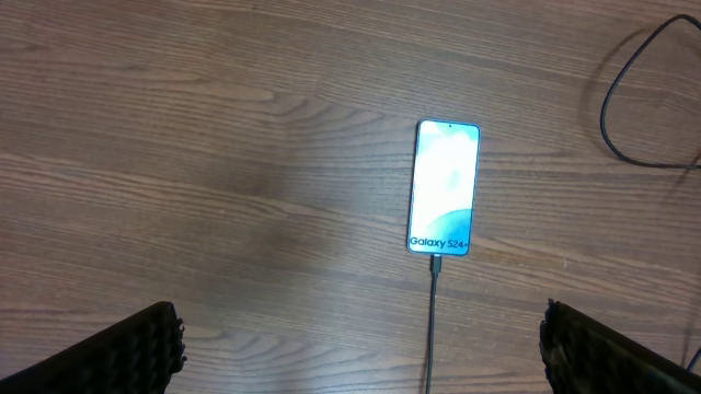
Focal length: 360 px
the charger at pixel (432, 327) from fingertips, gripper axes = 0.098 metres to the right / 0.259 metres down / 0.247 metres forward
